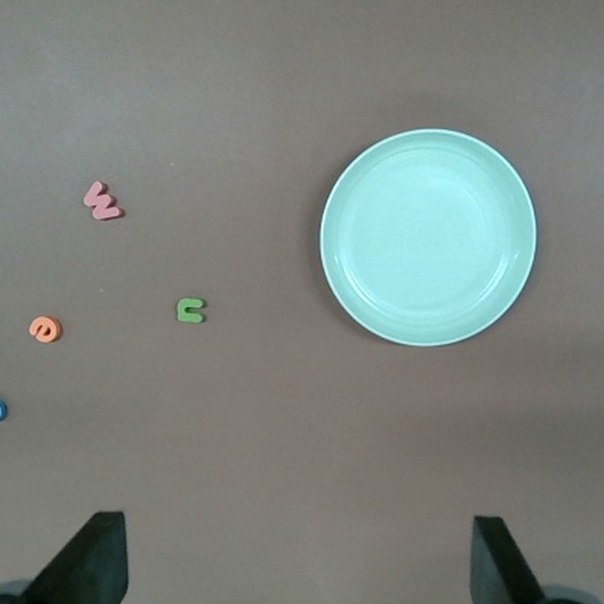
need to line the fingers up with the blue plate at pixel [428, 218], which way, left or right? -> right
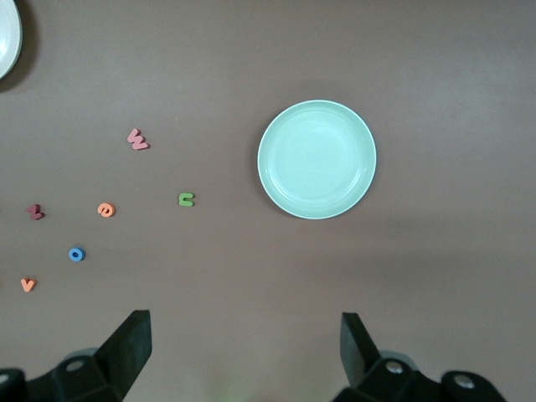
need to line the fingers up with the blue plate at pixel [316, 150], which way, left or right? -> right
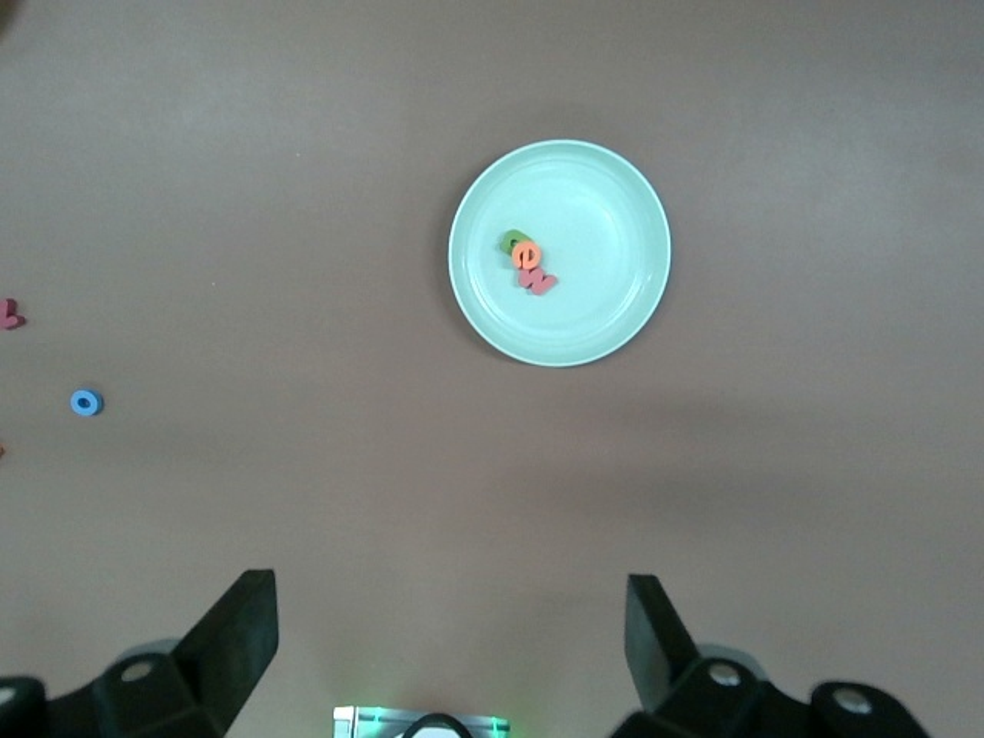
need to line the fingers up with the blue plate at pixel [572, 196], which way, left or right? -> right
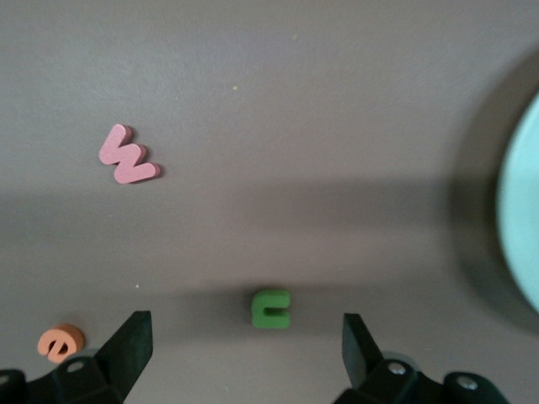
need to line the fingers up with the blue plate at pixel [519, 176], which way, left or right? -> right
